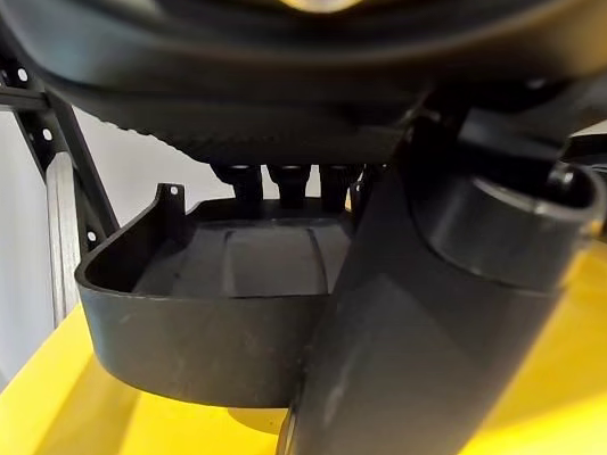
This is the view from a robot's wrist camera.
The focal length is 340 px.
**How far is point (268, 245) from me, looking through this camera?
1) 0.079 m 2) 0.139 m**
2

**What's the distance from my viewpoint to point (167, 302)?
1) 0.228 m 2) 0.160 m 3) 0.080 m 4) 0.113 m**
3

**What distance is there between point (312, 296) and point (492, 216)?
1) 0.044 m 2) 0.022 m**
1

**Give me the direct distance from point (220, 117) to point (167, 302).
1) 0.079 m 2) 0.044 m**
2

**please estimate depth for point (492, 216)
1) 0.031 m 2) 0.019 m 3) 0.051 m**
3

